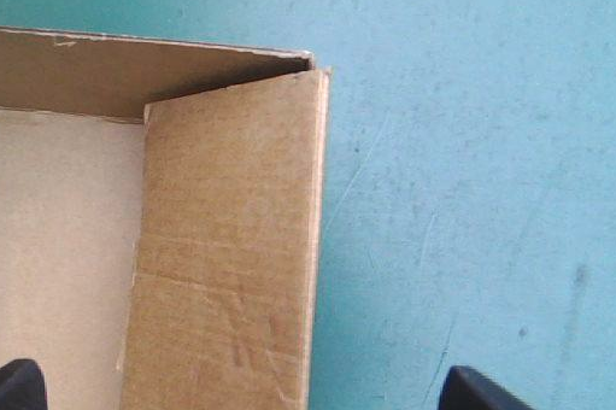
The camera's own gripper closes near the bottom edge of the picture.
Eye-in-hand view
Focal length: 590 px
Operator: Left/right offset of the box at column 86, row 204 with respect to the end effector?
Robot: Close to 7.8 centimeters to the left.
Operator: How far in front of the end effector tip, along its axis, is the box?
Robot: About 18.9 centimeters.
